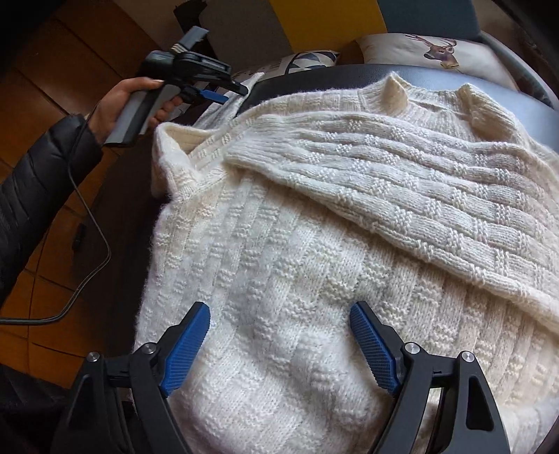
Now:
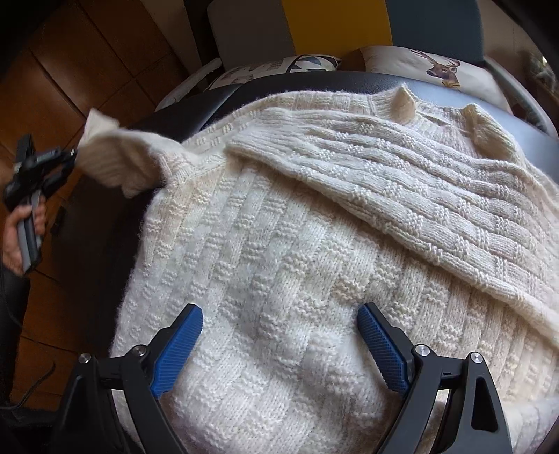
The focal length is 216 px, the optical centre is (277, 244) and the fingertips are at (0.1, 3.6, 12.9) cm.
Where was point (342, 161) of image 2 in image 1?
[331, 162]
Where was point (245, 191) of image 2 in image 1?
[243, 201]
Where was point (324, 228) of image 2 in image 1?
[313, 232]
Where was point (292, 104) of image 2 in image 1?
[285, 109]
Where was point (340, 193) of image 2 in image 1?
[326, 197]
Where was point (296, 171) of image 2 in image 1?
[285, 178]
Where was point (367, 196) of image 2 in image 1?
[353, 197]
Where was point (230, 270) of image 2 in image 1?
[231, 276]
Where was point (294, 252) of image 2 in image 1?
[284, 257]
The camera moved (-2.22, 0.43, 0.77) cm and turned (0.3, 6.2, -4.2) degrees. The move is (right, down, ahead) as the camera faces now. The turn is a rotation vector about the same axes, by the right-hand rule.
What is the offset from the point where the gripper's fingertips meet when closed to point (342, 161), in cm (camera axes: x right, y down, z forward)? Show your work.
Same point in image 1: (331, 162)
Lens distortion: small
Without the rotation = (331, 162) rotated by (-0.3, -6.2, 4.2) degrees = (312, 168)
Parallax in x = 312 - 342 = -30 px
Pixels from centre = 312 - 277 = 35 px
Depth = (focal length * move right - pixels from centre * move ahead) / parallax = (216 * (-2.22) - 35 * 0.77) / (-30) = (-479.52 - 26.95) / (-30) = -506.47 / (-30) = 16.9 cm
Right of the camera ~ 5.6 cm
Down from the camera ~ -7.2 cm
From the fingertips = (right, down, depth) - fingertips = (5.6, -7.2, 16.9) - (0.1, 3.6, 12.9) = (5.5, -10.8, 4.0) cm
Is that point where the fingertips would close? no
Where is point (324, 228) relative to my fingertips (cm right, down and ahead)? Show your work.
Same point in image 1: (313, 232)
Lens distortion: small
Without the rotation = (313, 232) rotated by (-0.3, -6.2, 4.2) degrees = (290, 235)
Parallax in x = 290 - 324 = -34 px
Pixels from centre = 290 - 277 = 13 px
Depth = (focal length * move right - pixels from centre * move ahead) / parallax = (216 * (-2.22) - 13 * 0.77) / (-34) = (-479.52 - 10.01) / (-34) = -489.53 / (-34) = 14.4 cm
Right of the camera = (x - centre x) * depth / focal length = (324 - 277) * 14.4 / 216 = 3.1 cm
Down from the camera = (y - centre y) * depth / focal length = (228 - 244) * 14.4 / 216 = -1.1 cm
From the fingertips = (right, down, depth) - fingertips = (3.1, -1.1, 14.4) - (0.1, 3.6, 12.9) = (3.0, -4.7, 1.5) cm
Is that point where the fingertips would close? no
